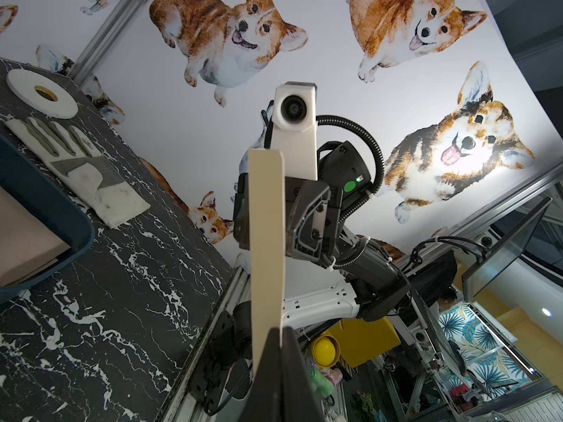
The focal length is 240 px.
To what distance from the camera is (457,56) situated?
0.589m

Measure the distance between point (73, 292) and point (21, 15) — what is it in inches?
22.72

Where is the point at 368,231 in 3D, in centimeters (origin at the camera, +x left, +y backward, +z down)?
(-26.4, -72.0, 5.8)

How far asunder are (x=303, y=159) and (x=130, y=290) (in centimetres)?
42.1

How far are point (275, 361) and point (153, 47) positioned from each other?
0.845 metres

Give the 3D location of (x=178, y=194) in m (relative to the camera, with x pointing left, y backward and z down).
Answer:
(0.336, -0.768, -0.051)

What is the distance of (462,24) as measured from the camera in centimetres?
57.3

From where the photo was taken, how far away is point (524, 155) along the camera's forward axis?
615 millimetres

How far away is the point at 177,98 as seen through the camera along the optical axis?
696 millimetres

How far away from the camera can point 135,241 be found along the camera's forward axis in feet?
1.696

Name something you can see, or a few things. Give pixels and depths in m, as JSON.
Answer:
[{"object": "dark teal storage box", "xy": [79, 226], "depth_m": 0.382}, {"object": "white-and-grey glove", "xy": [75, 164], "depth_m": 0.496}]

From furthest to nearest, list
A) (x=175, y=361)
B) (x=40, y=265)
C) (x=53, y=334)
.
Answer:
(x=175, y=361)
(x=40, y=265)
(x=53, y=334)

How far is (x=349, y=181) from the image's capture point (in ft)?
0.929

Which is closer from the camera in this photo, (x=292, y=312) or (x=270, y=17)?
(x=292, y=312)

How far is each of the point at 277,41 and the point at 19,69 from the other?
2.003 ft

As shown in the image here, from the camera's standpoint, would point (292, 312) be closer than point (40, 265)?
No

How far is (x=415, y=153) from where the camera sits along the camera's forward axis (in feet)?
2.141

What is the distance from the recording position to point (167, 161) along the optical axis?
74.6 cm
